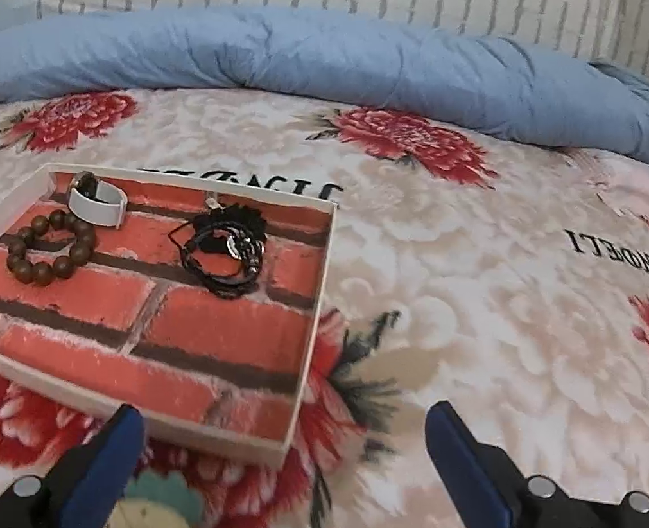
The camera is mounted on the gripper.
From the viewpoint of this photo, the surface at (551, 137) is 699 mm away.
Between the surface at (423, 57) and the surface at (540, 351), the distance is 604 mm.
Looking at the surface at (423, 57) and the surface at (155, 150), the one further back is the surface at (423, 57).
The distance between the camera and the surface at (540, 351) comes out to 299 mm.
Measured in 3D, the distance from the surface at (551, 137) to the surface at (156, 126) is 742 mm.
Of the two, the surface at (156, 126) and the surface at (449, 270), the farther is the surface at (156, 126).
